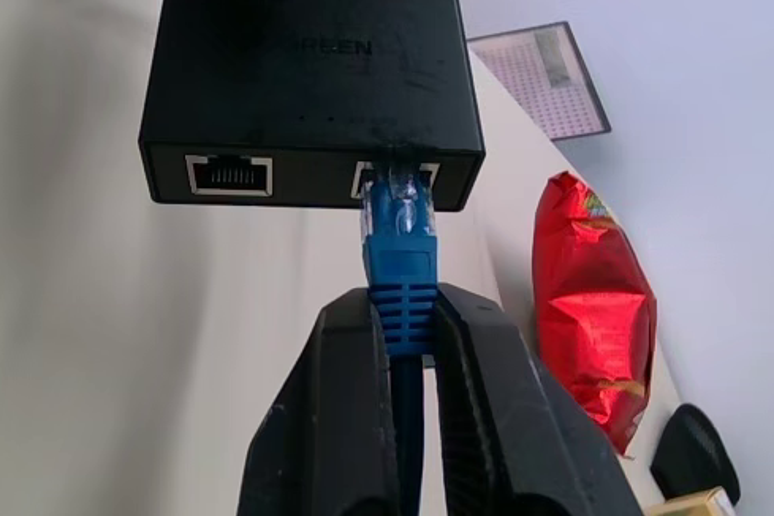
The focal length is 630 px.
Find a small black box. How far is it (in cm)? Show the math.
Pixel: (311, 84)
Edges: (149, 79), (472, 89)
Apparent size = √((472 - 149)² + (89 - 79)²) = 323 px
Real size ≈ 6.3 cm
Depth = focal length · real size / apparent size = 630 · 6.3 / 323 = 12.3 cm
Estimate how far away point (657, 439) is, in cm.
56.0
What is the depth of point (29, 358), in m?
0.171
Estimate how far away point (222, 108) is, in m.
0.118
